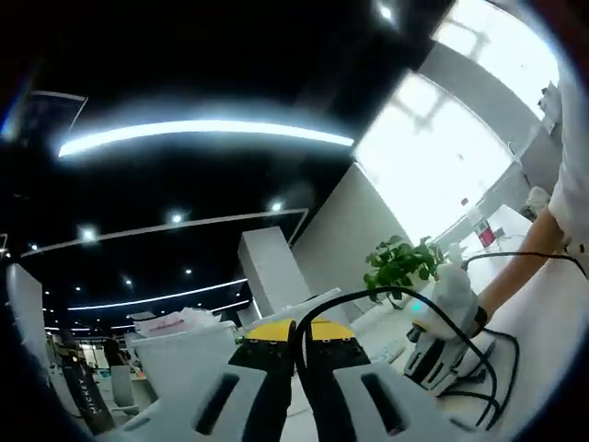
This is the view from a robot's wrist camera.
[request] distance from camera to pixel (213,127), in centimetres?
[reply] Around 145.2 cm
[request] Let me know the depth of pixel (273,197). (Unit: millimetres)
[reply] Around 3244 mm
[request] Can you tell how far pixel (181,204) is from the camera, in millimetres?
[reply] Around 2457 mm
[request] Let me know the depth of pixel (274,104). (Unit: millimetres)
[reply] Around 1945 mm
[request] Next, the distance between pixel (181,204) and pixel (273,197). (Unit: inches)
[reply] Around 59.9 in
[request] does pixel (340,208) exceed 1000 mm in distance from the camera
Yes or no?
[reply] Yes
